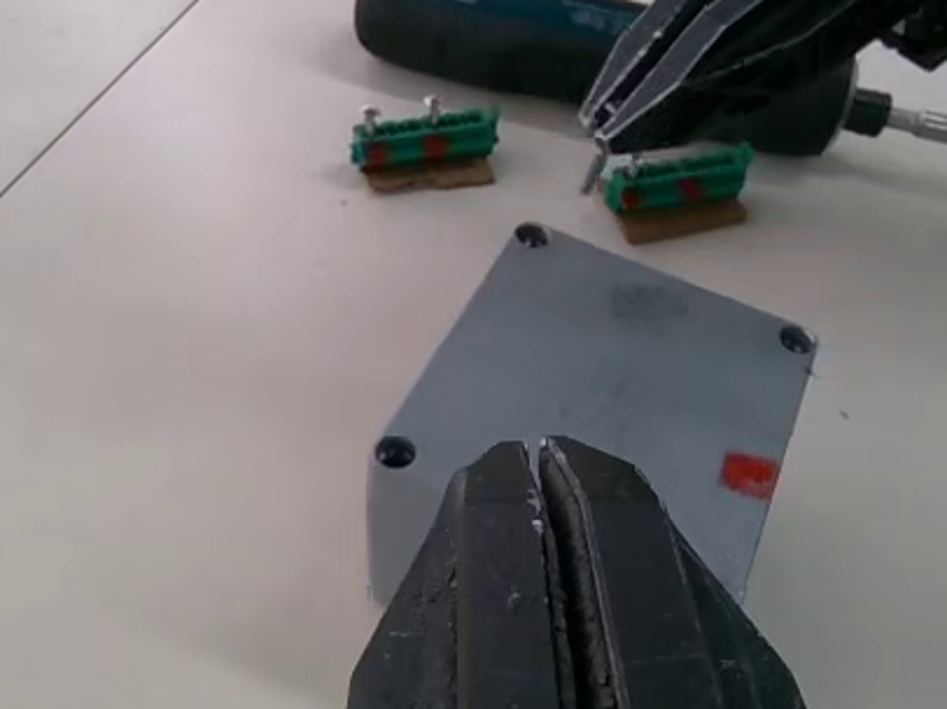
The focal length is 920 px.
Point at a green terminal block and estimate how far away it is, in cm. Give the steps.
Location: (682, 183)
Endpoints: (605, 197), (745, 172)
Span in pixels = √((745 - 605)² + (197 - 172)²) = 142 px
Real span ≈ 4.5 cm
Depth = focal length · real span / span in pixels = 920 · 4.5 / 142 = 29.2 cm
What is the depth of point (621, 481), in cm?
7.9
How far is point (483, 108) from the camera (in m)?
0.315
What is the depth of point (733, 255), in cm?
28.8
